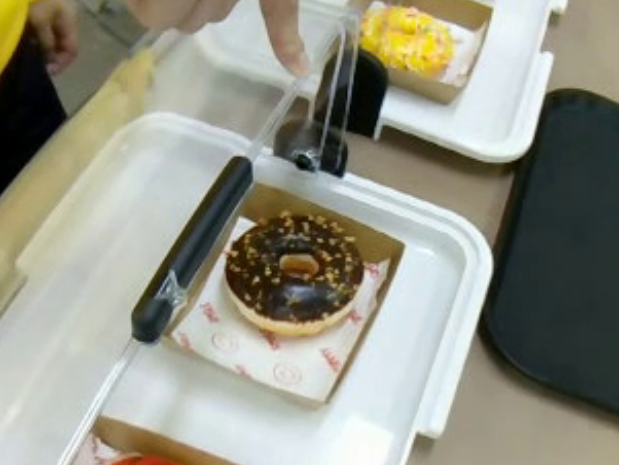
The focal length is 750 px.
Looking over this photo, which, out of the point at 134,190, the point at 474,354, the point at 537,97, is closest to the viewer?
the point at 474,354

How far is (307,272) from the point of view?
497 millimetres

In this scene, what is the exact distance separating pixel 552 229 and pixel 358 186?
167 mm

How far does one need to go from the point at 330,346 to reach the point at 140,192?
0.632ft

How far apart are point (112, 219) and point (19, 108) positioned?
0.22 m

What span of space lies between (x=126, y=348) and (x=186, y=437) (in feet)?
0.23

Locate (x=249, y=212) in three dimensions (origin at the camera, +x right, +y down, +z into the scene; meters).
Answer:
(-0.044, -0.015, 0.548)

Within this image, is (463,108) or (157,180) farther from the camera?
(463,108)

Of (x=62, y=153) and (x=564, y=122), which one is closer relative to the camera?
(x=62, y=153)

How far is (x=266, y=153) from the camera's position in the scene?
57.7cm

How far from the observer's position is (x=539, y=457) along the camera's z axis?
0.46 metres

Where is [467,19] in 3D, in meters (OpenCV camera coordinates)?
(0.160, -0.222, 0.739)

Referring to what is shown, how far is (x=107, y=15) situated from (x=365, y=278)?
68.75 inches

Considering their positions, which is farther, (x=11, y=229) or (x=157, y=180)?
(x=157, y=180)

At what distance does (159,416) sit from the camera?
44.8cm

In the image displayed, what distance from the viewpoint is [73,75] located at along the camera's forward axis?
1.85 metres

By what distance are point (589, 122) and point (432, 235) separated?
254 mm

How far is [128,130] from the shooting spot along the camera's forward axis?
0.57 m

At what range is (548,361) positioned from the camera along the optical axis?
51.1 centimetres

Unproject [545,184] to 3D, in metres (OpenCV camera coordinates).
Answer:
(0.204, -0.045, 0.625)

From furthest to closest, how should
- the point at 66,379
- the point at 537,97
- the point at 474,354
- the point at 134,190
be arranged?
the point at 537,97 → the point at 134,190 → the point at 474,354 → the point at 66,379

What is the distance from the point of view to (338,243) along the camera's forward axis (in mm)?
508

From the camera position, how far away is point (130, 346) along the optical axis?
1.538 ft
